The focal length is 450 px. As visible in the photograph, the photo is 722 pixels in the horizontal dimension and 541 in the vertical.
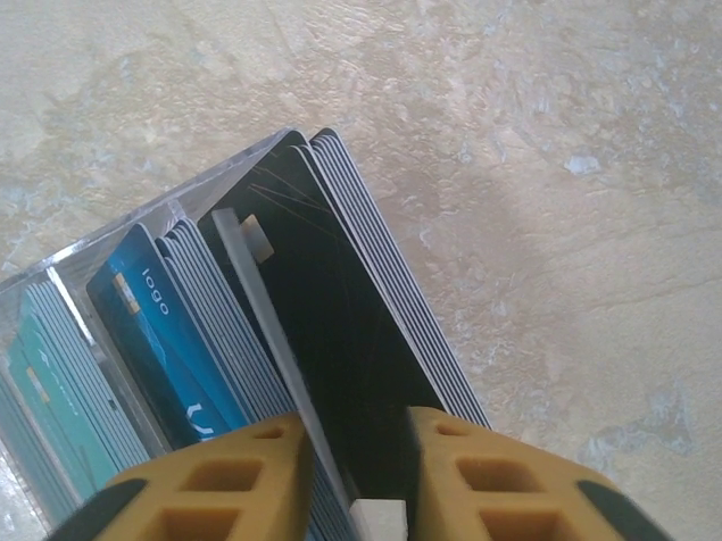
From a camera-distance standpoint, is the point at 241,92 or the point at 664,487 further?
the point at 664,487

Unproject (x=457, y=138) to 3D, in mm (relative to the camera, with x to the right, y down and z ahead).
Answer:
(38, -52, 177)

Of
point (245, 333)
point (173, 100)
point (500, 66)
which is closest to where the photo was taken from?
point (245, 333)

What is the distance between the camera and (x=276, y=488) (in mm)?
64

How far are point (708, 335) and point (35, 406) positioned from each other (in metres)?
0.25

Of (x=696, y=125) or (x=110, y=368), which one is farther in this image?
(x=696, y=125)

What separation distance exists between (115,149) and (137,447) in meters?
0.10

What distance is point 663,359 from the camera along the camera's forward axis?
0.618 ft

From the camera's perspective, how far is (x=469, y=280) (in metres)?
0.17

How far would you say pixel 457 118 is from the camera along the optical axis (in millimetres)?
177

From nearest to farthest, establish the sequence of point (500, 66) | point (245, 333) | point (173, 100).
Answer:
1. point (245, 333)
2. point (173, 100)
3. point (500, 66)

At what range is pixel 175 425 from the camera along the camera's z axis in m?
0.11

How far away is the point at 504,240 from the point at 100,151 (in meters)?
0.15

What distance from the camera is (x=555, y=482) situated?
0.06 metres

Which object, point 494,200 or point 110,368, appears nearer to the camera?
point 110,368

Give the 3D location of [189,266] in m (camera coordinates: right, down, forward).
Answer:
(-0.037, -0.001, 0.095)

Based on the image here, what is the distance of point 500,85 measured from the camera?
18.1 cm

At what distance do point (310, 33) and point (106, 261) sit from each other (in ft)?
0.39

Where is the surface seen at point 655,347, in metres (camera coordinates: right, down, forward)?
(0.124, 0.032, 0.188)

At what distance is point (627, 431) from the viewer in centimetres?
18.5

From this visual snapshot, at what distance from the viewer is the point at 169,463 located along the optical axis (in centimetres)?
7.0

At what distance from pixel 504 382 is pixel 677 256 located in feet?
0.31

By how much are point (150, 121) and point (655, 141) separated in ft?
0.67
